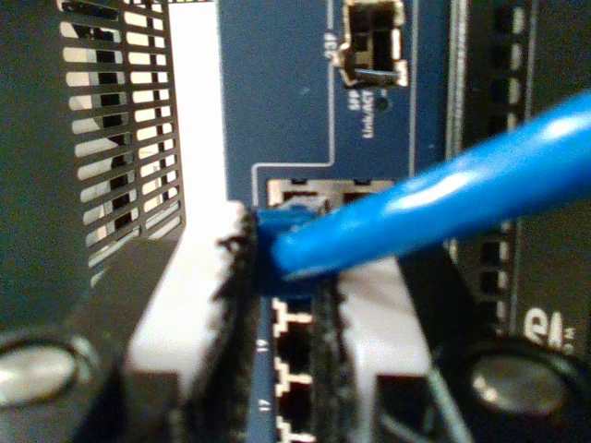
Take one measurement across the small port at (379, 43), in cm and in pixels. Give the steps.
Real size ≈ 1.1 cm
Edges: (342, 43), (401, 43)
Size in pixels = 401 − 342 = 59 px
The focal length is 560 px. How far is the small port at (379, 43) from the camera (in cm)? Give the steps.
Depth = focal length × real size ÷ size in pixels = 560 × 1.1 ÷ 59 = 10.4 cm
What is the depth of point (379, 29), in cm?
10.6
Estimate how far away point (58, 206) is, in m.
0.332
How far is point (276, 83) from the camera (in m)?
0.112
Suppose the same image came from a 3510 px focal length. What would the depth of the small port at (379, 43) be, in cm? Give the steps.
Depth = focal length × real size ÷ size in pixels = 3510 × 1.1 ÷ 59 = 65.4 cm
